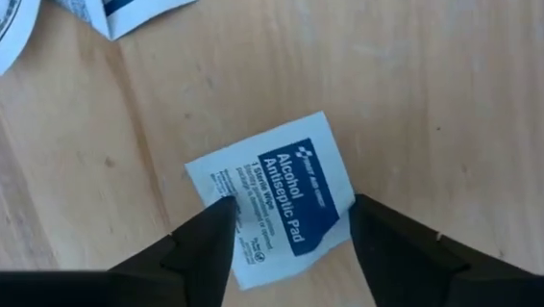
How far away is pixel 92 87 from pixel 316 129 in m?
0.063

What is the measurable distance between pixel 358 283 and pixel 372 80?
0.065 metres

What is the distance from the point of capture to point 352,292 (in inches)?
4.07

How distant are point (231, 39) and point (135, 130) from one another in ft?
0.121

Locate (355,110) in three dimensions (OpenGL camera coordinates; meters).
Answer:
(0.023, 0.012, -0.087)

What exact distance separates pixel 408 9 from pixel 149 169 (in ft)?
0.266

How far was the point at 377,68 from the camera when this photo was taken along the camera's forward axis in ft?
0.275

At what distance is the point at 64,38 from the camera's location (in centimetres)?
8.0

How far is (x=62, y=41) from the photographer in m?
0.081

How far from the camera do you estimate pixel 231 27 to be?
0.263ft

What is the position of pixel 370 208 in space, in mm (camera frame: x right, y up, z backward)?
(29, -16, -92)

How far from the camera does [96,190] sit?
3.45 inches

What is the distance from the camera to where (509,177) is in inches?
3.67

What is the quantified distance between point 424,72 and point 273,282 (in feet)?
0.255

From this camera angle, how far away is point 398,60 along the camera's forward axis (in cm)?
8.3

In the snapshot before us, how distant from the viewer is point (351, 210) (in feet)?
0.317

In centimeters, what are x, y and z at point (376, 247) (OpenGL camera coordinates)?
(2.8, -2.6, -8.6)

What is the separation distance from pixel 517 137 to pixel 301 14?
0.230 feet
